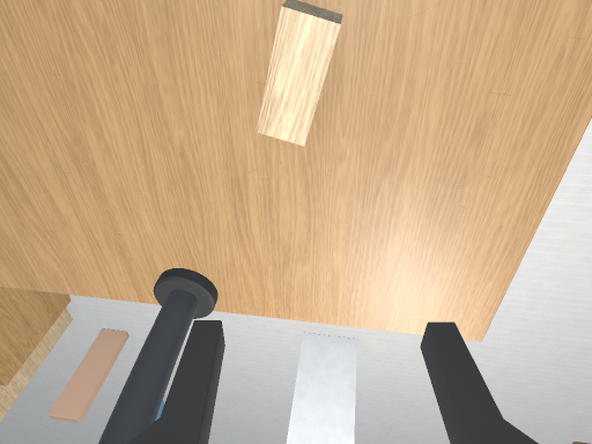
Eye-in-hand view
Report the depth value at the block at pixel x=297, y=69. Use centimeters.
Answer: approx. 32.3 cm
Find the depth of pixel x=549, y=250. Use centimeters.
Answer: approx. 159.5 cm
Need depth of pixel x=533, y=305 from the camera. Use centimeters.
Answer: approx. 180.2 cm
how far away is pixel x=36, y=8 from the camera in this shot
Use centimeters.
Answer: approx. 35.6 cm
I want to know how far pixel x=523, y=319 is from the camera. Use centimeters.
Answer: approx. 186.9 cm
